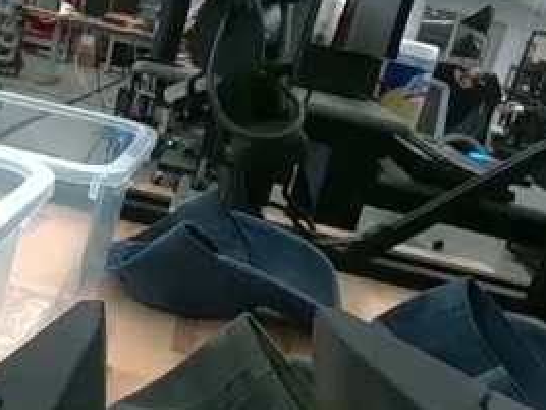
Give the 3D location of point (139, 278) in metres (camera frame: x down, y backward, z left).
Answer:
(0.062, -0.544, 0.113)

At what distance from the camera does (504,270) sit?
901 millimetres

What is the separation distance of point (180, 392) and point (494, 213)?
2.066 ft

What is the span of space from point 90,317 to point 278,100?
1.537 ft

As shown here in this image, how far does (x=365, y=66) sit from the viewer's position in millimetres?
1171

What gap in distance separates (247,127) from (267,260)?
5.06 inches

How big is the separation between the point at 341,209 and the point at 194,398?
779 mm

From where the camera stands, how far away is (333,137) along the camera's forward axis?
112.0 cm

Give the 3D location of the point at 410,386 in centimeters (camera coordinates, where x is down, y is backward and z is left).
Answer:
(2.1, -8.0, -1.5)

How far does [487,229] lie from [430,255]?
0.365ft

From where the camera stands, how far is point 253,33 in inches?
20.43

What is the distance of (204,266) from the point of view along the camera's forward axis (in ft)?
1.736

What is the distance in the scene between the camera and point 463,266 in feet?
2.784

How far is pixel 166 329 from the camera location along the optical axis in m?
0.523

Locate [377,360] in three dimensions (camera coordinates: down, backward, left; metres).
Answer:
(0.020, -0.088, -0.013)

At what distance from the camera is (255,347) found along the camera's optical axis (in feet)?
1.310

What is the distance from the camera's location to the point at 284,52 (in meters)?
0.548
